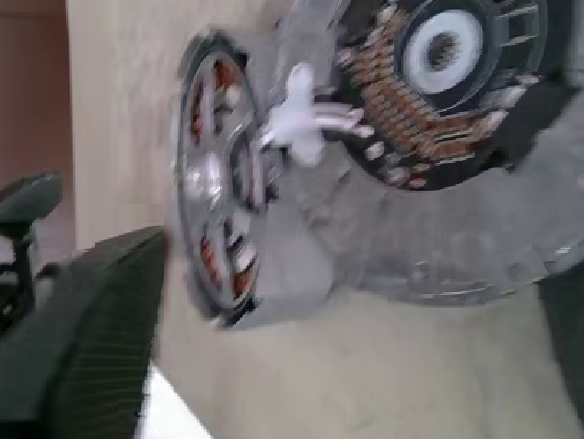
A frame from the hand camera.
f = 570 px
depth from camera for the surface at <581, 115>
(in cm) Its depth is about 8.1 centimetres.
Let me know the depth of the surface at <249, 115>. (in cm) Approximately 15.5 centimetres.
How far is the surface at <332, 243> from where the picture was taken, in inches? The camera is 5.1 inches from the surface at <332, 243>.
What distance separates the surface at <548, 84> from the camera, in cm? I'd estimate 8.6 centimetres.
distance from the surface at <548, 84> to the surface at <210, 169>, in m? Roughly 0.115 metres.
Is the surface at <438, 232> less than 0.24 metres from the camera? yep
